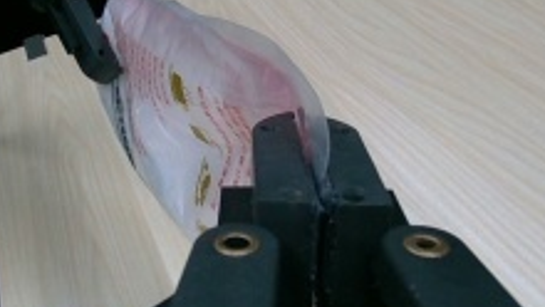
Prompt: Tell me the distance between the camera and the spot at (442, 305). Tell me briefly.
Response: Looks like 6.2 centimeters.

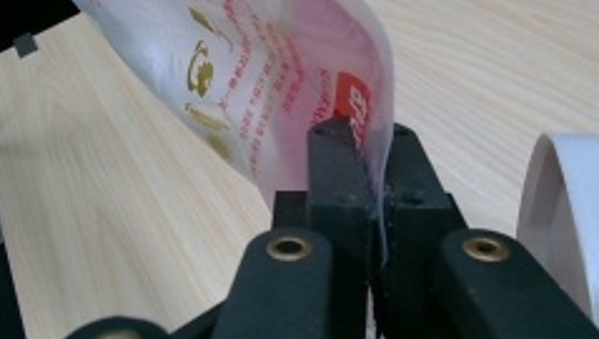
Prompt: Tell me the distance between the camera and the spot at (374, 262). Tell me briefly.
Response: Looks like 8.4 centimeters.

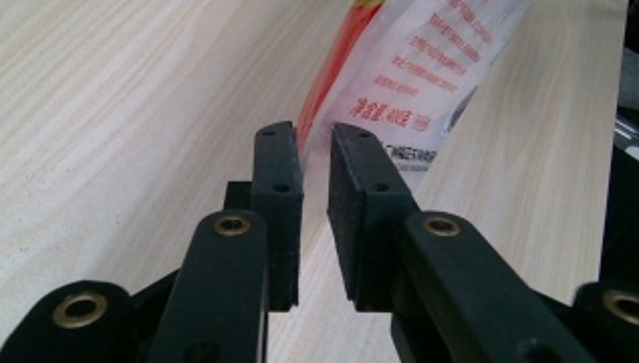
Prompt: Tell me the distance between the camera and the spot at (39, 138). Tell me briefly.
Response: Looks like 19.4 centimeters.

